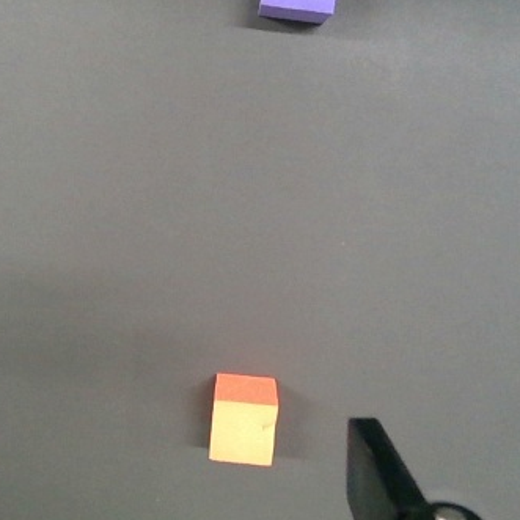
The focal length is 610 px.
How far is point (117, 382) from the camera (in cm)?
63.8
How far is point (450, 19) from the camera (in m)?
0.554
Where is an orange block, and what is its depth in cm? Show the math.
Location: (244, 423)
Edges: (240, 462), (248, 376)
Size in the image = √((248 - 240)² + (462 - 376)²) = 86 px
Real size ≈ 8.2 cm
Distance from the camera = focal length × real size / size in the image = 610 × 8.2 / 86 = 58.2 cm
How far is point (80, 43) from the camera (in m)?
0.581
